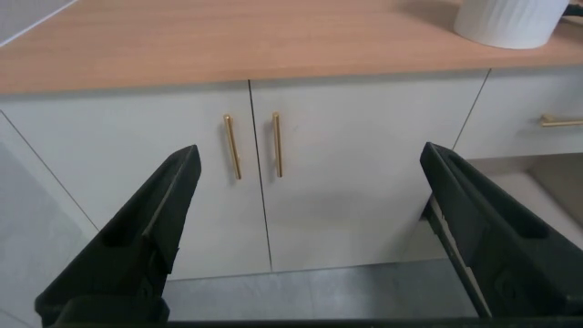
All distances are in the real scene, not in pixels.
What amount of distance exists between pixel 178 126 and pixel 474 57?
491 millimetres

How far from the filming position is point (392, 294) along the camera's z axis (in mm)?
967

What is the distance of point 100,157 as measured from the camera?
533 millimetres

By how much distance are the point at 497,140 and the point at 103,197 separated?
82.9 centimetres

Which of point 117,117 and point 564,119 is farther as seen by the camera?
point 564,119

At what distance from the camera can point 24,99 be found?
1.462 feet

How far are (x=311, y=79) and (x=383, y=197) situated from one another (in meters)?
0.37

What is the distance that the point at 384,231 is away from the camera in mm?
819

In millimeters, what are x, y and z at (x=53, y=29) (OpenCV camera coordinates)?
(-421, -245, 528)

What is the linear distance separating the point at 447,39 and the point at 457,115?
13.7 centimetres

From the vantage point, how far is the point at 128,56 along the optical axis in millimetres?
439

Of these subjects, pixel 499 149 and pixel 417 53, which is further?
pixel 499 149

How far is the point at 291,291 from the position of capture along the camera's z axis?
96.8 cm

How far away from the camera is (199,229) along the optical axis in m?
0.72

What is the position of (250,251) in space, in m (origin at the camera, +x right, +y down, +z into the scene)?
(-0.107, 0.229, 0.811)

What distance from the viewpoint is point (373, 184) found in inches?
26.37

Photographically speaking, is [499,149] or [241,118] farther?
[499,149]

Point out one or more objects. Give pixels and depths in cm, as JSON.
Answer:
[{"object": "cabinet doors", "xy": [255, 182], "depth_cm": 62.2}]
